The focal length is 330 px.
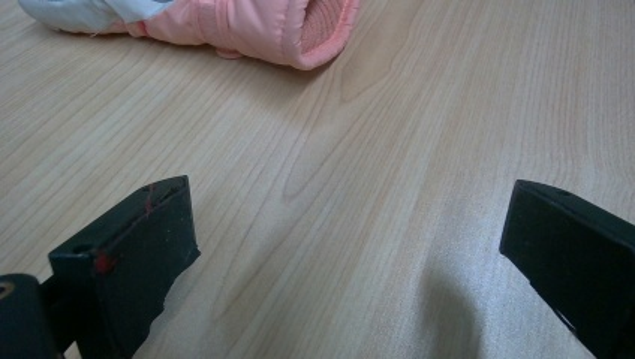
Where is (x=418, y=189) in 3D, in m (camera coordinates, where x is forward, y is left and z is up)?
(0.130, -0.040, -0.004)

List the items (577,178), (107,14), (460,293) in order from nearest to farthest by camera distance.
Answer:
(460,293) < (577,178) < (107,14)

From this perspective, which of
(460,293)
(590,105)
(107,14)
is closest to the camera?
(460,293)

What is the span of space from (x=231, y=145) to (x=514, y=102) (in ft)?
0.441

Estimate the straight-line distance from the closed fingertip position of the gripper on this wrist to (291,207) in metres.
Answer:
0.025

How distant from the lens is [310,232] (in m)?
0.122

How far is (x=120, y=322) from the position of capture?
6.2 cm

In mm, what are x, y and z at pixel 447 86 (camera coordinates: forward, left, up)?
(161, -64, 47)

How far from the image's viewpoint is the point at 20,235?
0.411ft

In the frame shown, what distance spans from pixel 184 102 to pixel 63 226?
0.246ft

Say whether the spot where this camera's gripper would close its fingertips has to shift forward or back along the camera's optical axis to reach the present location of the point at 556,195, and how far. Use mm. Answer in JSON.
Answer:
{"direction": "back", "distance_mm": 39}

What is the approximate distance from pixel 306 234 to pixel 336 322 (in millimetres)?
32

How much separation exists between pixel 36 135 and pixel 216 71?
0.090 meters

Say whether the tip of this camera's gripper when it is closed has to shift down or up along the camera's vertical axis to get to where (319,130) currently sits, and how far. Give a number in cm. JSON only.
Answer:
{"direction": "up", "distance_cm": 3.0}

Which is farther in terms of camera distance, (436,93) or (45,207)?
(436,93)

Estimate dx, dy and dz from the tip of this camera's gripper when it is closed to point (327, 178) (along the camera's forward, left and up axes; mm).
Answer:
(21, 6, 8)

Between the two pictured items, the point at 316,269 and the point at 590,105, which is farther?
the point at 590,105

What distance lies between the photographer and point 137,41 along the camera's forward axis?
7.54 inches

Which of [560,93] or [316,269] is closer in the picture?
[316,269]

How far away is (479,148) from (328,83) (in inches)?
3.08

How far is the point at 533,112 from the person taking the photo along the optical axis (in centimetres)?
15.0

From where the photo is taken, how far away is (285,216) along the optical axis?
0.126 meters

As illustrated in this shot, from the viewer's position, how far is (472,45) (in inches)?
7.00

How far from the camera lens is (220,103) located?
160mm

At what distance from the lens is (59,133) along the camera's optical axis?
15.3 centimetres

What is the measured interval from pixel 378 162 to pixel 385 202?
0.020 metres

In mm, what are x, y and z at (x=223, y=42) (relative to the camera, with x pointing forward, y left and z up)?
(159, 46, 67)
